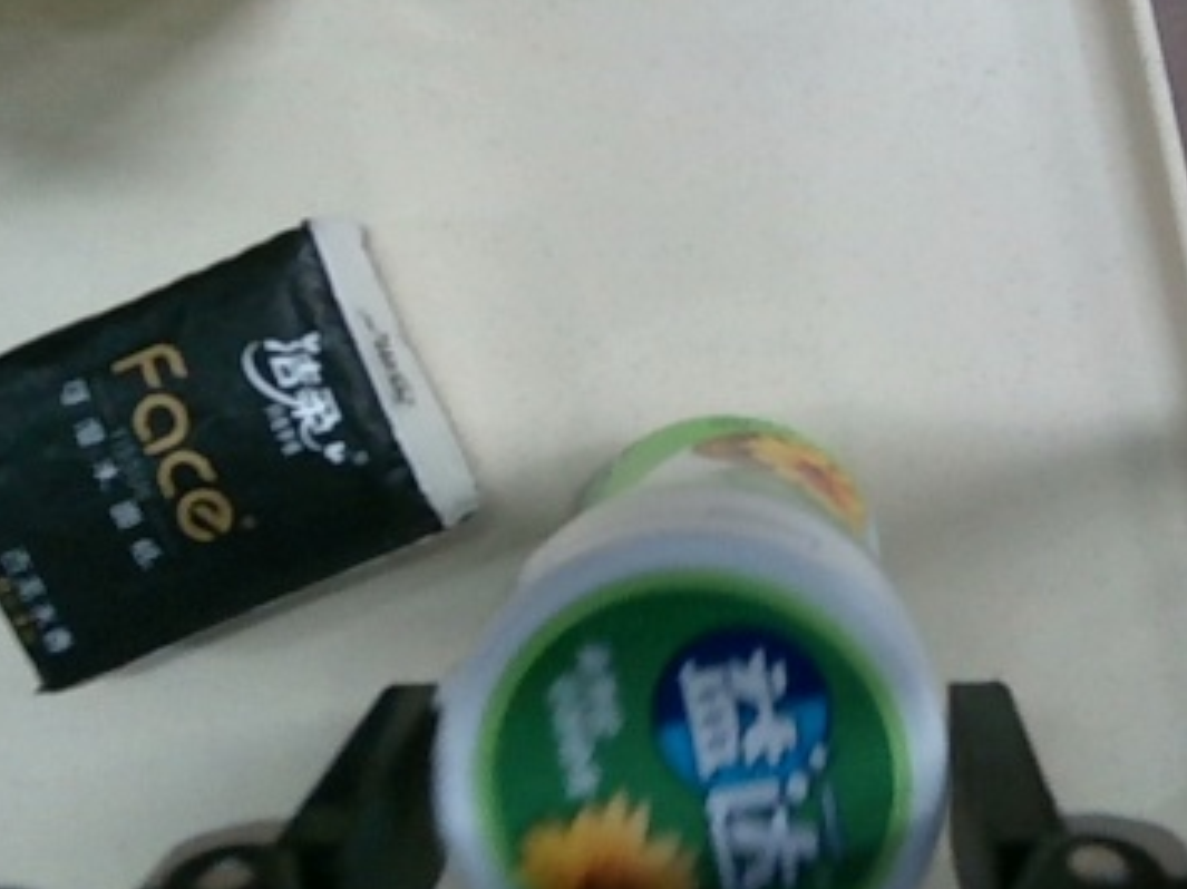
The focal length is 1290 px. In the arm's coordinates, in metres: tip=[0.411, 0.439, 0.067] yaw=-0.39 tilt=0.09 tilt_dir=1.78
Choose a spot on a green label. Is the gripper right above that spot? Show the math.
Green label: at (693, 770)
Where the gripper would land: (706, 728)
Error right in the image ≈ 0.002 m
Error up in the image ≈ 0.005 m (measured in the arm's xy plane; from this camera angle, the point appears below the landing spot)
Image right, in the arm's axes = (cos(yaw), sin(yaw)) = (cos(-0.39), sin(-0.39)) = (0.925, -0.380)
Image up, in the arm's axes = (-sin(yaw), cos(yaw)) = (0.380, 0.925)
Move = error right * image right + error up * image up = 0.002 * (0.925, -0.380) + 0.005 * (0.380, 0.925) = (0.004, 0.004) m
Goal = tip + move = (0.411, 0.439) + (0.004, 0.004) = (0.415, 0.443) m
Length of the move = sqrt(0.004^2 + 0.004^2) = 0.006 m
Lined up (within 0.02 m)? 0.006 < 0.02, so yes
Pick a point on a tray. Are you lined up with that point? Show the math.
Tray: at (810, 81)
Where the gripper would land: (706, 728)
Error right in the image ≈ 0.011 m
Error up in the image ≈ 0.084 m
Image right, in the arm's axes = (cos(yaw), sin(yaw)) = (cos(-0.39), sin(-0.39)) = (0.925, -0.380)
Image up, in the arm's axes = (-sin(yaw), cos(yaw)) = (0.380, 0.925)
Move = error right * image right + error up * image up = 0.011 * (0.925, -0.380) + 0.084 * (0.380, 0.925) = (0.042, 0.074) m
Goal = tip + move = (0.411, 0.439) + (0.042, 0.074) = (0.453, 0.513) m
Length of the move = sqrt(0.042^2 + 0.074^2) = 0.085 m
Lined up (within 0.02 m)? 0.085 >= 0.02, so no
